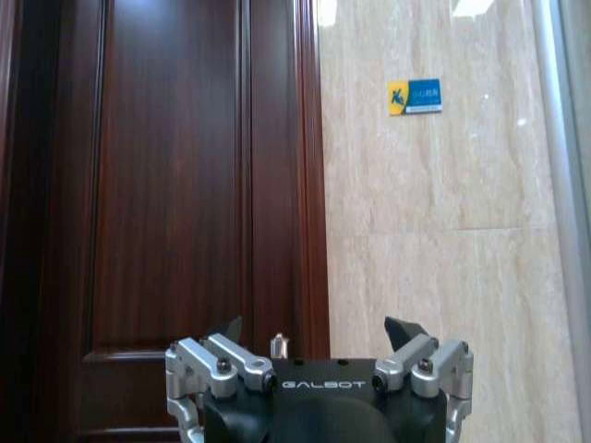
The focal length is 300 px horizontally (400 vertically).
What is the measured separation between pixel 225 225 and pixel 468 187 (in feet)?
1.94

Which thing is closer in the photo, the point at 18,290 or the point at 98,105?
the point at 18,290

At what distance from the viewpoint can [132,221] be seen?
799mm

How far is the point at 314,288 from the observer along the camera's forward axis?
64.4 cm

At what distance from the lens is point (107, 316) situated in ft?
2.54

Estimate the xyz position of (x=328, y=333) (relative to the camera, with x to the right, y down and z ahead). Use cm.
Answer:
(6.2, 17.1, 62.9)

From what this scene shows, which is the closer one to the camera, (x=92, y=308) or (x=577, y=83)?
(x=577, y=83)

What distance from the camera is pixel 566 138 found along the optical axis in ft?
2.14

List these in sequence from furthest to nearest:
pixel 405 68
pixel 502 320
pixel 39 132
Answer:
1. pixel 39 132
2. pixel 405 68
3. pixel 502 320

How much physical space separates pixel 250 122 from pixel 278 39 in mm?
198

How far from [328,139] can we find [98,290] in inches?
26.00

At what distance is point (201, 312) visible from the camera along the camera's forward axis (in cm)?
77.3

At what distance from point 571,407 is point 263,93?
87.7cm

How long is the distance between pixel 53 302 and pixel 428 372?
3.137 ft

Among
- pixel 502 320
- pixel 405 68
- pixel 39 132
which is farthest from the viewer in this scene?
pixel 39 132

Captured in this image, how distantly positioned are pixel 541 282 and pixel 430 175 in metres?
0.29

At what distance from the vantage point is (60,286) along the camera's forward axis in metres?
0.78

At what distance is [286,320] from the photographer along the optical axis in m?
0.76

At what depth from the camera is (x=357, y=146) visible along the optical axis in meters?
0.70

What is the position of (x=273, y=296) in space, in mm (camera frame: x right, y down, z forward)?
(-64, 137, 763)

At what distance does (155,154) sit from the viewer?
2.682 feet

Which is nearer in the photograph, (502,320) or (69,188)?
(502,320)

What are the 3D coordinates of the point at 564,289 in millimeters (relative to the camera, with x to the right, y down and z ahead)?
(565, 103, 635)
